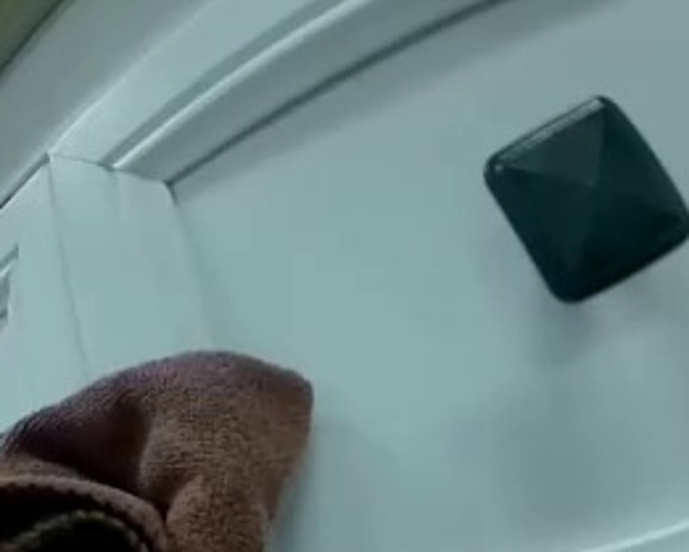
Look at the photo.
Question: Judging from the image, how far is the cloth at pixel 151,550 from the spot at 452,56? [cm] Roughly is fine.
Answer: 14 cm

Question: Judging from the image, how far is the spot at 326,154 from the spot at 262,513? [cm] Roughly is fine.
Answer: 9 cm

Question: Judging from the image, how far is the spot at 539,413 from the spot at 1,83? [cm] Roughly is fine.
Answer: 28 cm

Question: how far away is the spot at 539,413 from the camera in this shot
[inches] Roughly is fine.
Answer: Roughly 3 in from the viewpoint.

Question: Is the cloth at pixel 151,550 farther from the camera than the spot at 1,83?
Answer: no

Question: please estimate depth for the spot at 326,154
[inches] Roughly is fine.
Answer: Depth: 4 in.

